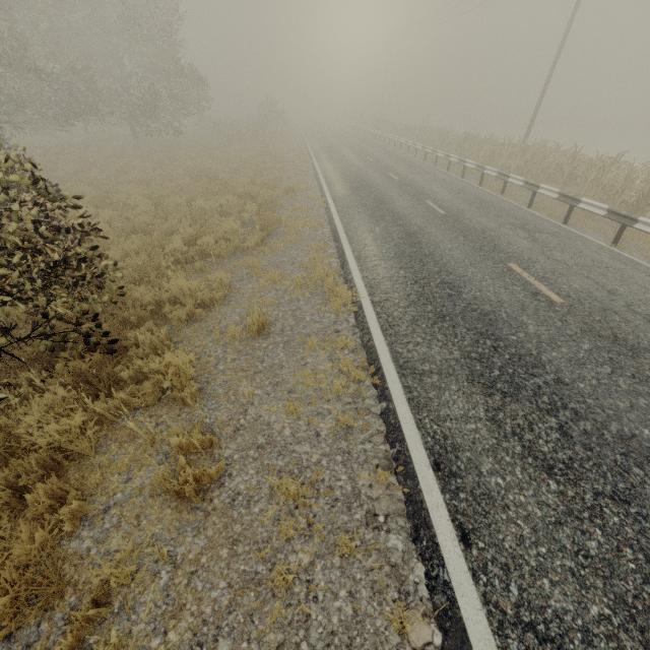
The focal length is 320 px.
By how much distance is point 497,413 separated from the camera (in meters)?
3.96

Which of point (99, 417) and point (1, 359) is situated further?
point (1, 359)

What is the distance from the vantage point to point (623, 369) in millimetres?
4578

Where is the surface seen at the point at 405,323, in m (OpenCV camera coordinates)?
(1.39, -0.03, 5.61)

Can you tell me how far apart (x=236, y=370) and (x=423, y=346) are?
2883mm

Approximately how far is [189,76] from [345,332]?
26975mm

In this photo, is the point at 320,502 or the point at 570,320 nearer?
the point at 320,502

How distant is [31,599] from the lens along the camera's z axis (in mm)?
2641

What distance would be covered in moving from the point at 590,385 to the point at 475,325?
1.72m

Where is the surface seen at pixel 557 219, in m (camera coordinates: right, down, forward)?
(8.22, -3.72, 11.52)

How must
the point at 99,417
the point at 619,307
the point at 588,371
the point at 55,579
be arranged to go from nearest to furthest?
the point at 55,579 < the point at 99,417 < the point at 588,371 < the point at 619,307

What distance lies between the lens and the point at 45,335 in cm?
414

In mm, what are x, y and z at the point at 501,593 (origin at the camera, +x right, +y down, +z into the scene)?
(1378, 2100, 2541)

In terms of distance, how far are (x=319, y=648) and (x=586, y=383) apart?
171 inches

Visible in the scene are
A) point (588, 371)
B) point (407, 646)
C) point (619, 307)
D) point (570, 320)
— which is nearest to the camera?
point (407, 646)

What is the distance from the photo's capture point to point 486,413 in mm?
3963

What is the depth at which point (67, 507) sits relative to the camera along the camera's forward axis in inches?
119

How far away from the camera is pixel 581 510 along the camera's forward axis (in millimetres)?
3020

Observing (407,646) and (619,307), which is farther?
(619,307)

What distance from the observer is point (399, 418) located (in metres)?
3.97

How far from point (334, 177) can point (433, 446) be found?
1550 centimetres

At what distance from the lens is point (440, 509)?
308 cm

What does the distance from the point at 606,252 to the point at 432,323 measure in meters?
6.57
